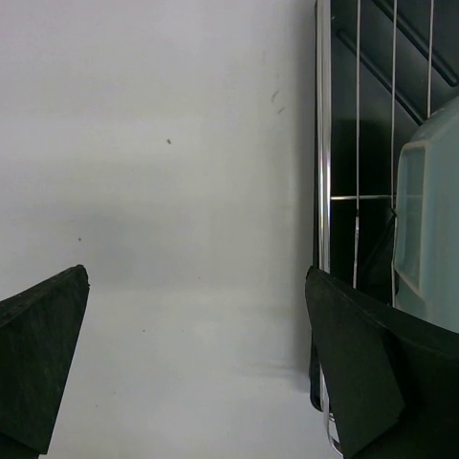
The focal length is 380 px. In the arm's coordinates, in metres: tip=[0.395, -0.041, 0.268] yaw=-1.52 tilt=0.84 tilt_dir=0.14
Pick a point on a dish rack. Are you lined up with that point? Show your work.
Dish rack: at (395, 59)
Going straight down, the gripper lands at: (230, 239)
Offset right in the image ≈ 0.158 m
Offset up in the image ≈ 0.170 m
Image right, in the arm's axes = (cos(yaw), sin(yaw)) = (cos(-1.52), sin(-1.52)) = (0.051, -0.999)
Image up, in the arm's axes = (-sin(yaw), cos(yaw)) = (0.999, 0.051)
Move = offset right × image right + offset up × image up = 0.158 × (0.051, -0.999) + 0.170 × (0.999, 0.051) = (0.178, -0.149) m
Target = tip + move = (0.395, -0.041) + (0.178, -0.149) = (0.573, -0.190) m
Distance to move = √(0.178² + (-0.149)²) = 0.232 m
Lined up (within 0.02 m)? 0.232 ≥ 0.02, so no
